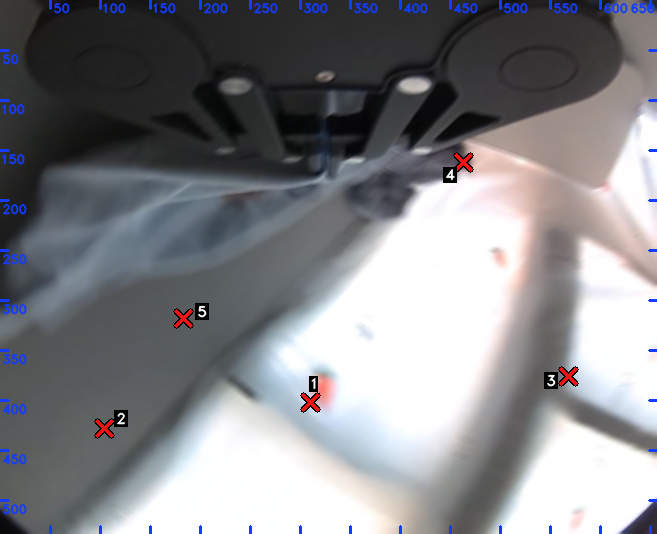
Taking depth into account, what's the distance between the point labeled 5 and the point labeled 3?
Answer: 68.1 cm
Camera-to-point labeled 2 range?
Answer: 28.8 cm
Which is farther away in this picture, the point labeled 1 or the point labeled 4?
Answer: the point labeled 4
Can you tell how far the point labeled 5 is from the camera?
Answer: 36.6 cm
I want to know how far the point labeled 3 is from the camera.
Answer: 41.3 cm
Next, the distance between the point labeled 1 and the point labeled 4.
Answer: 70.2 cm
